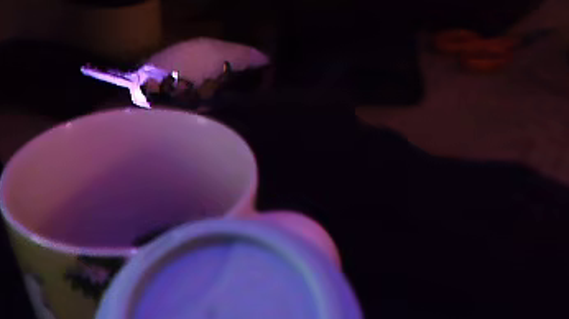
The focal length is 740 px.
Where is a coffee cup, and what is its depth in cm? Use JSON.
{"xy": [111, 178], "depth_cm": 27.5}
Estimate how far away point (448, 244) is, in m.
0.308
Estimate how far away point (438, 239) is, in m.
0.311
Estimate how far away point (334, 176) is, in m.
0.351
